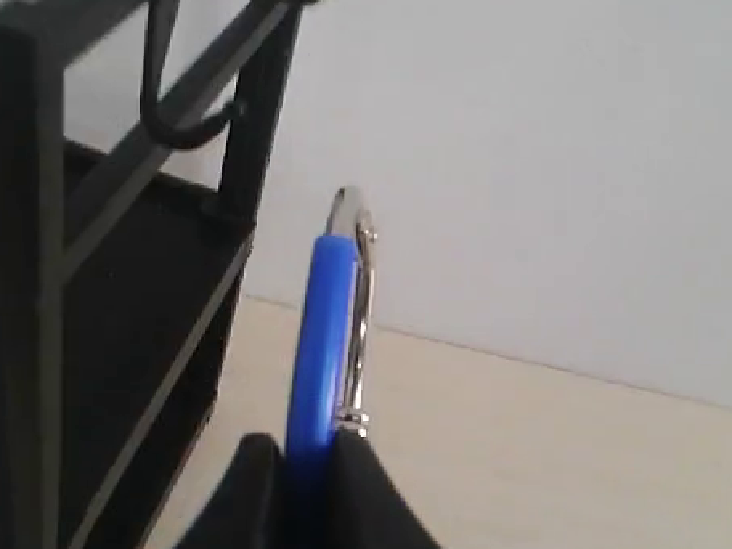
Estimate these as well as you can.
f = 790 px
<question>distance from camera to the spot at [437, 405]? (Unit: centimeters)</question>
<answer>60.3</answer>
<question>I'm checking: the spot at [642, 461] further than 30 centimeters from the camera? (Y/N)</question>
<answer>Y</answer>
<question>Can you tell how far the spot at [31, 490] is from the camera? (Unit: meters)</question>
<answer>0.232</answer>
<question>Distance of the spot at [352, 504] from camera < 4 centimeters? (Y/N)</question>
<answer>N</answer>
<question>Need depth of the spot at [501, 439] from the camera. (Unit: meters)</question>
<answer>0.594</answer>
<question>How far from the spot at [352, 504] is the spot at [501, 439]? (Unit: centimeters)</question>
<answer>52.1</answer>
